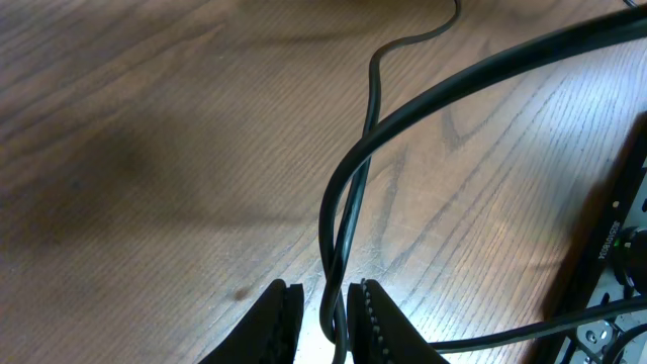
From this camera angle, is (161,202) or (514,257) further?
(514,257)

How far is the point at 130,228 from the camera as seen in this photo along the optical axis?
22.2 cm

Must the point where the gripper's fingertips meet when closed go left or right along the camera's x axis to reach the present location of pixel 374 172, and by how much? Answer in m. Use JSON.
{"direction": "right", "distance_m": 0.042}

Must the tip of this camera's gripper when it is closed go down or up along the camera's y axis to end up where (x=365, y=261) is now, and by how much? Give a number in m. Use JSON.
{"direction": "down", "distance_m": 0.029}

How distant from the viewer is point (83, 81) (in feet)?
0.753

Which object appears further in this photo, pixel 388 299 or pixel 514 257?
pixel 514 257

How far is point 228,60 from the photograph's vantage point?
26.1 centimetres

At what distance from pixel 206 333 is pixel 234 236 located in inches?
2.66

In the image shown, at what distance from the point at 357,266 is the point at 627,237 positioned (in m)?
0.254

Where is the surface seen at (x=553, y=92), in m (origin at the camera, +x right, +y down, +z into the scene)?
(0.246, -0.097, 0.351)

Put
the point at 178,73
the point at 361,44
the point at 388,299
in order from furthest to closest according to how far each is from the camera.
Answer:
the point at 361,44 → the point at 178,73 → the point at 388,299

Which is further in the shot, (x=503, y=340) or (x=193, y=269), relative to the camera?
(x=503, y=340)

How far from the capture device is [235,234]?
239 mm

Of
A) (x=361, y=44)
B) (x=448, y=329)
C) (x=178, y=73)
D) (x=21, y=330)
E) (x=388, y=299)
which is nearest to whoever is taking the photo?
(x=388, y=299)

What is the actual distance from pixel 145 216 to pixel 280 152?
0.106 meters

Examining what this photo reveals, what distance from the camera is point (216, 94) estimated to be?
25.3cm

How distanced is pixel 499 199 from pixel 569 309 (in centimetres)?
11.6

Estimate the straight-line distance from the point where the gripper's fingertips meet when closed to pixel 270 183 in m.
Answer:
0.166

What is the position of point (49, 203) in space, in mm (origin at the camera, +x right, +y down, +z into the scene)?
(-180, 14, 211)

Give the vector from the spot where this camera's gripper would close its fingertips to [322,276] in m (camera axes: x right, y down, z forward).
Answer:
(-0.001, 0.038, 0.156)

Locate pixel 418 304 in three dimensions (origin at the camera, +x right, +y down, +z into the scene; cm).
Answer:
(7.6, 10.0, 26.8)

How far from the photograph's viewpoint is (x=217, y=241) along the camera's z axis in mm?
235

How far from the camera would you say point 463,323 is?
276mm

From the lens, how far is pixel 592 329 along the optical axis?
10.89 inches

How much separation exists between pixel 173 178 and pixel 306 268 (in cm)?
11.7

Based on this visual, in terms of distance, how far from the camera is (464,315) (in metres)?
0.277

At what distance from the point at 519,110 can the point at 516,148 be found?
0.041 m
